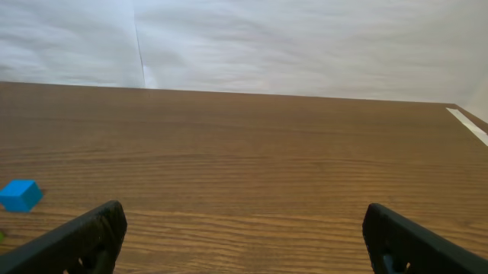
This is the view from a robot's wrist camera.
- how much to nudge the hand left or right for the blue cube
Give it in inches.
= left by 10.3
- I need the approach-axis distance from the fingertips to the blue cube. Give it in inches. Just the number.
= 5.7
